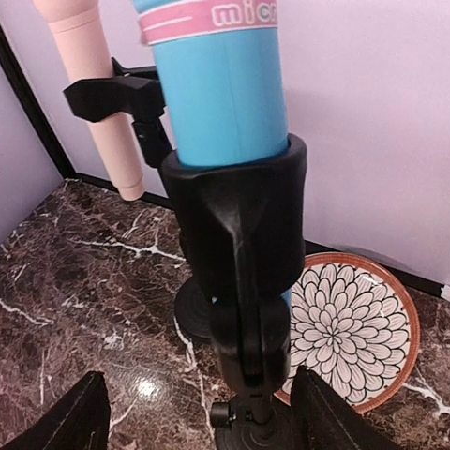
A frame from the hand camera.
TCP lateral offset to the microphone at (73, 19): 7.9 cm left
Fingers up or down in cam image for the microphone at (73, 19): up
